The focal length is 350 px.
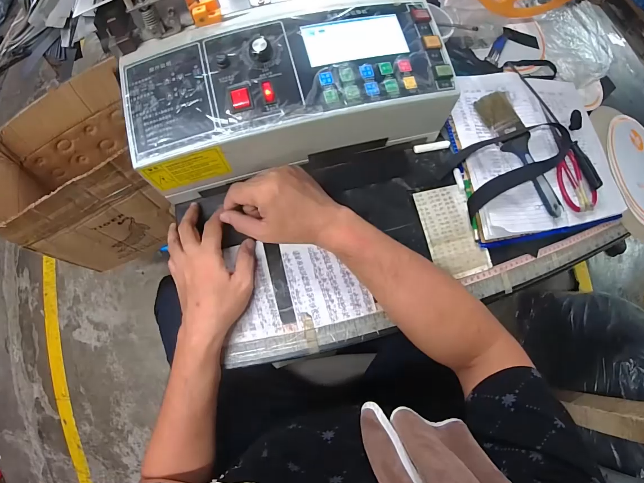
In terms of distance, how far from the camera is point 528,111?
47.4 centimetres

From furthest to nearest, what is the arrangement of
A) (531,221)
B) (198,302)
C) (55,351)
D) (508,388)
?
(55,351)
(531,221)
(198,302)
(508,388)

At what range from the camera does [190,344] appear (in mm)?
365

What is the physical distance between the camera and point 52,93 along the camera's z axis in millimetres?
502

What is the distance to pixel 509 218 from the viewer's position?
44.0 centimetres

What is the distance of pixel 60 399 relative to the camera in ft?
3.291

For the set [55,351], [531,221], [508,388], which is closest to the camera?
[508,388]

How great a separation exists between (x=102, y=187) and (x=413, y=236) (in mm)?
511

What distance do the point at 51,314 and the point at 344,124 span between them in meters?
1.401

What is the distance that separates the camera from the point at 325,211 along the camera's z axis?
1.325 feet

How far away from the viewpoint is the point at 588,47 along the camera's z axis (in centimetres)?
56.3

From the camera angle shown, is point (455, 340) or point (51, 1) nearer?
point (455, 340)

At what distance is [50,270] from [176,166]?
1.258m

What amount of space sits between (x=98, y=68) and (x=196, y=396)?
634mm

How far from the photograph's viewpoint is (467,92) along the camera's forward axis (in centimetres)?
49.7

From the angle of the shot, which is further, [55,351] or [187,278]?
[55,351]

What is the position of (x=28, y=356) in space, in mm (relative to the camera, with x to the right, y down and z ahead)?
(-1267, 540, 1045)

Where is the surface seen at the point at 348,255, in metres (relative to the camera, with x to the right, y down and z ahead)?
(0.030, 0.016, 0.394)

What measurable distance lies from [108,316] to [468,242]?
4.025 ft

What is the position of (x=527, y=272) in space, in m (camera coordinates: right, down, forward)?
(0.301, 0.048, 0.441)

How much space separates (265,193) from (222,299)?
130 mm

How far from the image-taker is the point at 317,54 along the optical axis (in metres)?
0.352

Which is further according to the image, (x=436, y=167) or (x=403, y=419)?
(x=436, y=167)
